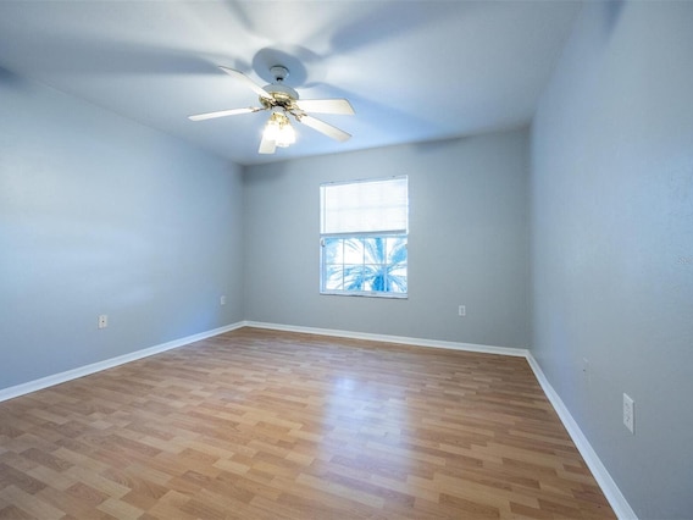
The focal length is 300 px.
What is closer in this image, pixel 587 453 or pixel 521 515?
pixel 521 515

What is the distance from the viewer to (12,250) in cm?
210

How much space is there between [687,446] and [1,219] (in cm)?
371

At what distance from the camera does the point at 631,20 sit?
47.7 inches

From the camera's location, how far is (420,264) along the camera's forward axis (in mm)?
3654

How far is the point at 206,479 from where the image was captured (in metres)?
1.35

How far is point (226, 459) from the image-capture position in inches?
58.6

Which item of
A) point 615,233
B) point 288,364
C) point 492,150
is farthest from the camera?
point 492,150

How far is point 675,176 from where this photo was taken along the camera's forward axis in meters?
0.97

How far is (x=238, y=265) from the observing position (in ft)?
14.5

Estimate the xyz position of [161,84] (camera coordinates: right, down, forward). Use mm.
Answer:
(-1463, -1378, 2304)

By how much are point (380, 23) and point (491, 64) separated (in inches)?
36.0

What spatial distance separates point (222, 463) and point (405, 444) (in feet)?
3.11

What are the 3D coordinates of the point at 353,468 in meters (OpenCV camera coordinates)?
(0.03, 1.00, 1.46)

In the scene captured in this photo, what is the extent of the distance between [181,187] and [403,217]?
2680mm

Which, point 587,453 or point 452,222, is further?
point 452,222

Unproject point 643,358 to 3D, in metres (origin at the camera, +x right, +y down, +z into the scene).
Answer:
(1.03, 0.34, 1.12)

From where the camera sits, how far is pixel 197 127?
10.2 feet

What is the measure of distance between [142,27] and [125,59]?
42cm

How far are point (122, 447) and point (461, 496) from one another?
1.70 m

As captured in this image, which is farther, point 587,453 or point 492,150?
point 492,150

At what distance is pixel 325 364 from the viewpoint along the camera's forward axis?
2904 millimetres

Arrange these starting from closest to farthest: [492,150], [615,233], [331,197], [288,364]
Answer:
[615,233]
[288,364]
[492,150]
[331,197]
